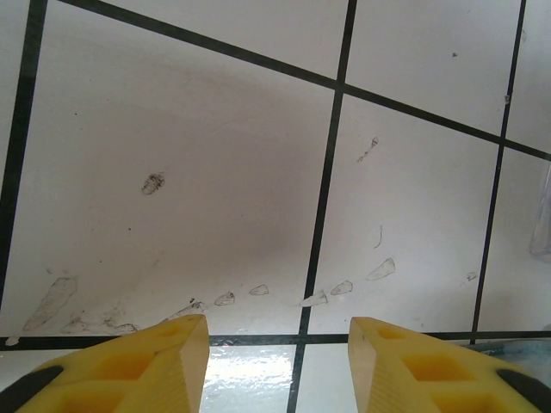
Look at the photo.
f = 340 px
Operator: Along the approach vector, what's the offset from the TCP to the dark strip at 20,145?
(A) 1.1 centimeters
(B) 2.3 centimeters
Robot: (B)
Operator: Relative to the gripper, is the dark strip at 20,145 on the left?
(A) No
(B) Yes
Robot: (B)
